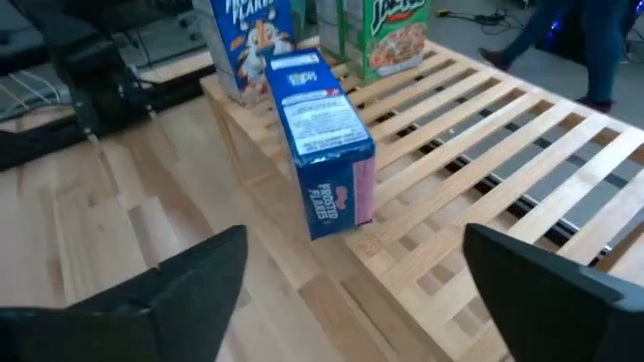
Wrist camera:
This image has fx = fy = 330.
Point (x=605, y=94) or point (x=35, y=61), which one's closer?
point (x=35, y=61)
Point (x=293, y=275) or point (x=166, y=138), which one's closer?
point (x=293, y=275)
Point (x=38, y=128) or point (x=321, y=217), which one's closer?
point (x=321, y=217)
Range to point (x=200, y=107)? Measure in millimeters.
637
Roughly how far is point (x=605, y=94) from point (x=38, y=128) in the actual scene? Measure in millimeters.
2502
